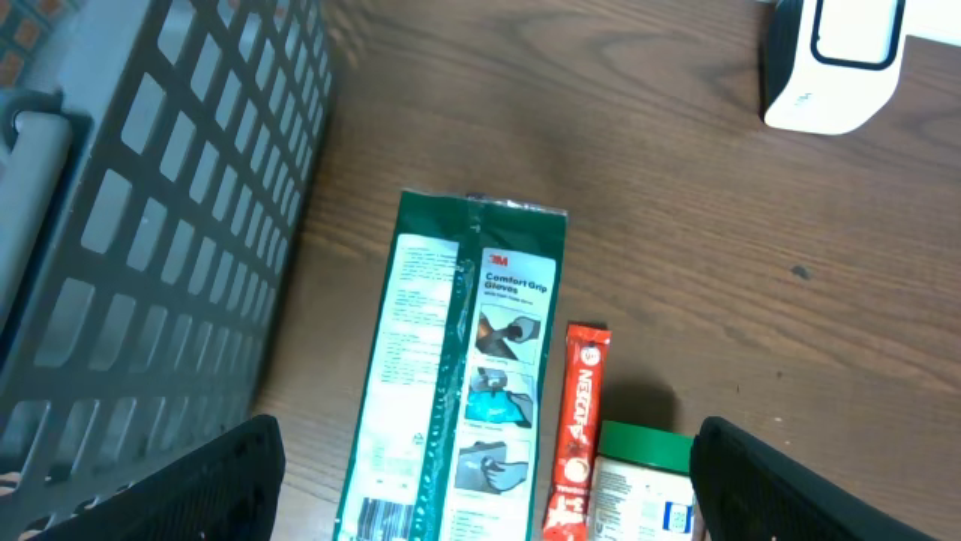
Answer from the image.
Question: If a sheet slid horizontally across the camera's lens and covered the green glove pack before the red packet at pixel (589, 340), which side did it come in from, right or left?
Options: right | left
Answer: left

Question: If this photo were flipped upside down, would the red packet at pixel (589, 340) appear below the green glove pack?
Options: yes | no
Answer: yes

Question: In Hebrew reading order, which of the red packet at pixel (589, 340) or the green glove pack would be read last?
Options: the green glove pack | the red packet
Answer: the green glove pack

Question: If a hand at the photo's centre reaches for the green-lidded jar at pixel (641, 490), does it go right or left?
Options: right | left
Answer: right

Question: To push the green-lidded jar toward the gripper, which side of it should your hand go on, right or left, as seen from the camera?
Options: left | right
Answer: right

